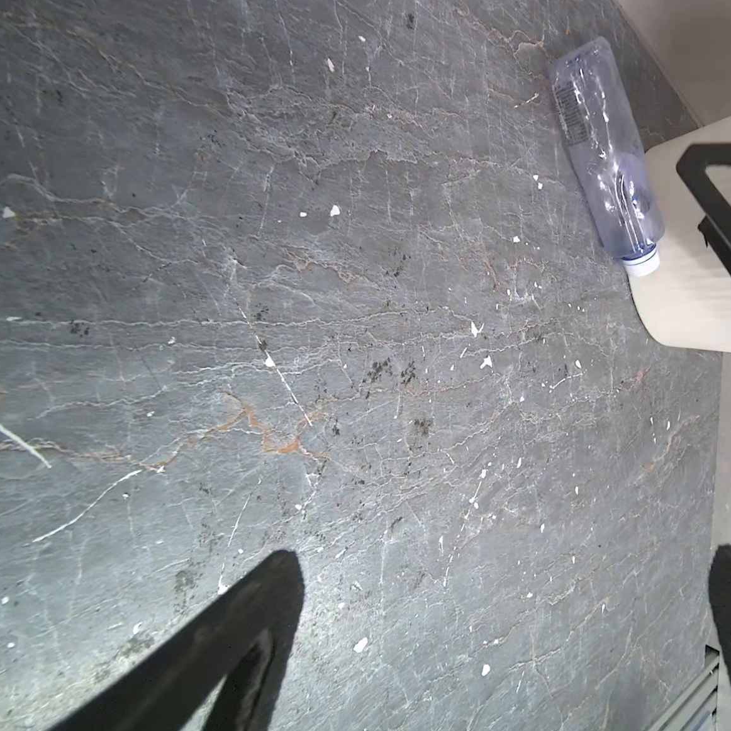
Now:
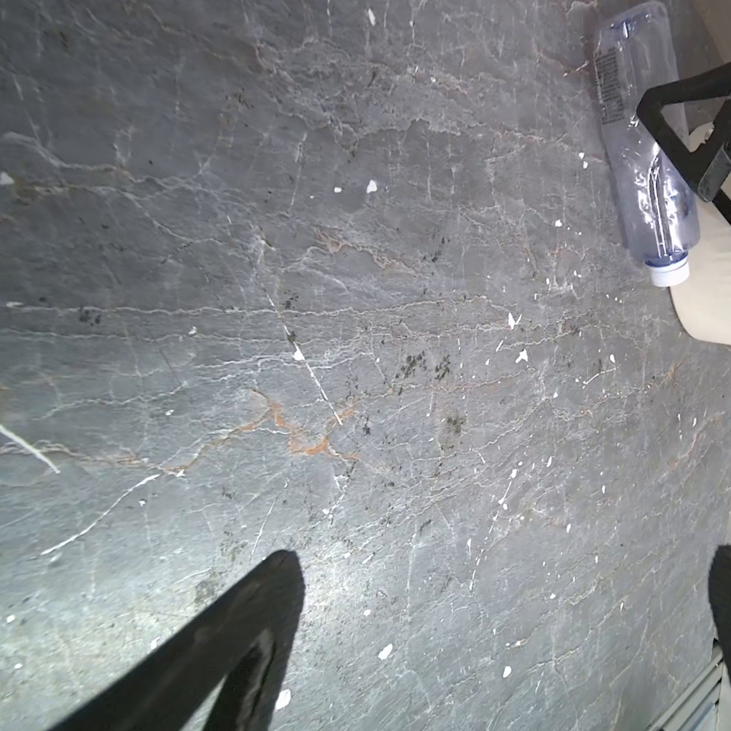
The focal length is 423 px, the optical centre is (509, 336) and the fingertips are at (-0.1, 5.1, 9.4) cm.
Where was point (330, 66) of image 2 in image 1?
[294, 108]
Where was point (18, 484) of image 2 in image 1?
[14, 477]
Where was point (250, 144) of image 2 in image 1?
[222, 177]
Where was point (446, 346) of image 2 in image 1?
[411, 353]
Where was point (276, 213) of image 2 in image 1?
[247, 236]
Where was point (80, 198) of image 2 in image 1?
[72, 227]
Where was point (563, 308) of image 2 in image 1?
[526, 317]
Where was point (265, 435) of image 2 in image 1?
[239, 434]
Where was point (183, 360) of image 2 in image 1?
[163, 366]
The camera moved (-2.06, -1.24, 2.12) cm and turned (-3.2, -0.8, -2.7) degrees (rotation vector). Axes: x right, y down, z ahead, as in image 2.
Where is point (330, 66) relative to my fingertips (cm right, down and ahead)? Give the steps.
Match in image 1: (294, 108)
Lens distortion: small
Without the rotation = (294, 108) rotated by (3.2, 0.8, 2.7) degrees = (306, 68)
Parallax in x = 306 - 330 = -24 px
Pixels from centre = 306 - 509 = -203 px
Depth = (focal length * move right - pixels from centre * move ahead) / parallax = (423 * (-2.06) - (-203) * 2.12) / (-24) = (-871.38 - (-430.36)) / (-24) = -441.02 / (-24) = 18.4 cm
Right of the camera ≈ -7.8 cm
Down from the camera ≈ -11.0 cm
Offset = (right, down, depth) - fingertips = (-7.8, -11.0, 18.4) - (-0.1, 5.1, 9.4) = (-7.7, -16.1, 9.0) cm
If I closed now, would that point be between the fingertips? no
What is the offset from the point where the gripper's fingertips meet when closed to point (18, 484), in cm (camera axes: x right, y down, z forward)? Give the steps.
Match in image 1: (14, 477)
Lens distortion: small
Without the rotation = (14, 477) rotated by (3.2, 0.8, 2.7) degrees = (30, 427)
Parallax in y = 427 - 484 = -57 px
Pixels from centre = 427 - 336 = 91 px
Depth = (focal length * move down - pixels from centre * move ahead) / parallax = (423 * (-1.24) - 91 * 2.12) / (-57) = (-524.52 - 192.92) / (-57) = -717.44 / (-57) = 12.6 cm
Right of the camera ≈ -14.6 cm
Down from the camera ≈ 4.1 cm
Offset = (right, down, depth) - fingertips = (-14.6, 4.1, 12.6) - (-0.1, 5.1, 9.4) = (-14.5, -1.0, 3.2) cm
If I closed now, would that point be between the fingertips? no
